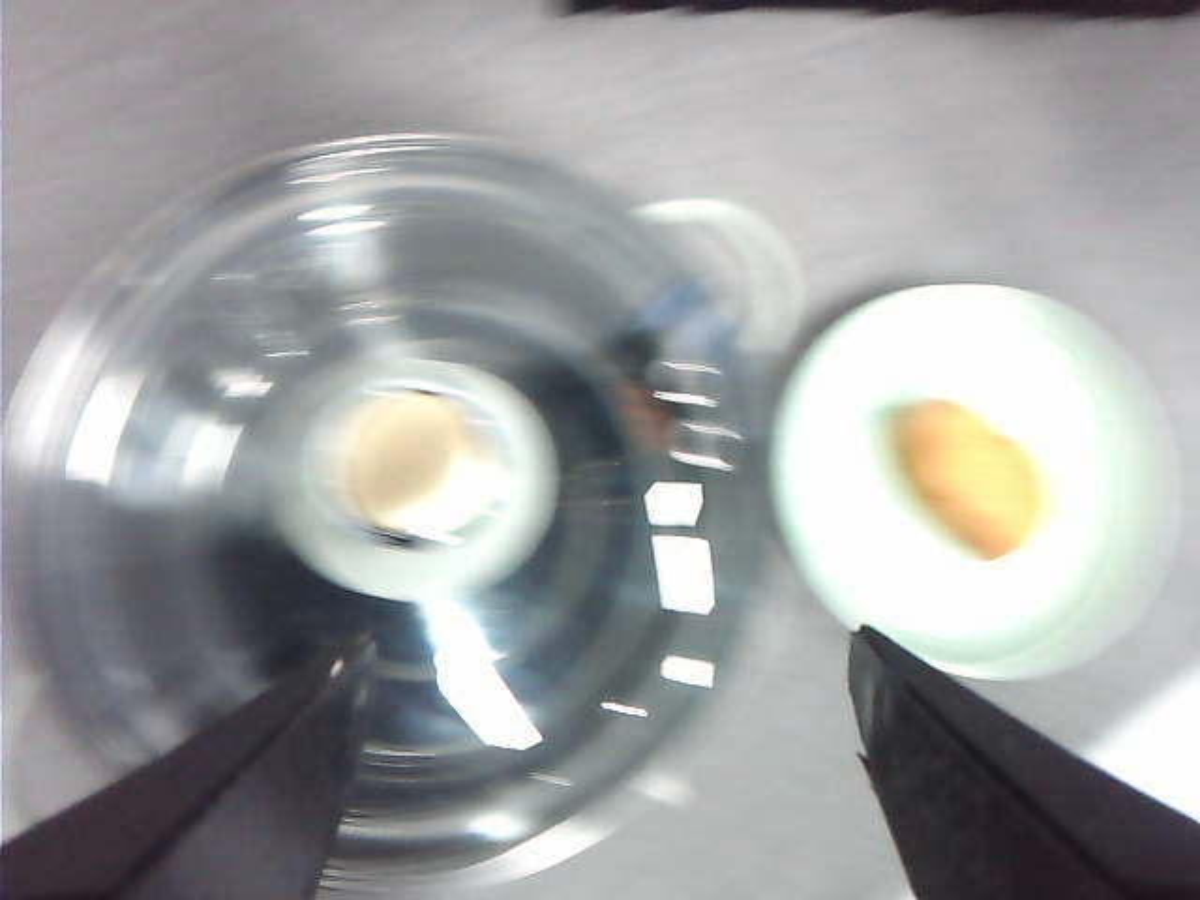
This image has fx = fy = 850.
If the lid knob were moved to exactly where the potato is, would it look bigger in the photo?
no
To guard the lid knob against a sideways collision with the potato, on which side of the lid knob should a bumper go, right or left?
right
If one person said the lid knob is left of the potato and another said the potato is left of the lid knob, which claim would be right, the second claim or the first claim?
the first claim
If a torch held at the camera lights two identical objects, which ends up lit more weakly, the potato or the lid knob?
the potato
